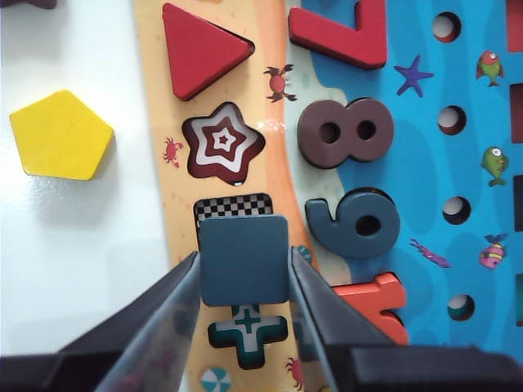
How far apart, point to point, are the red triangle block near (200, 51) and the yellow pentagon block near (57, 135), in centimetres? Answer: 6.3 cm
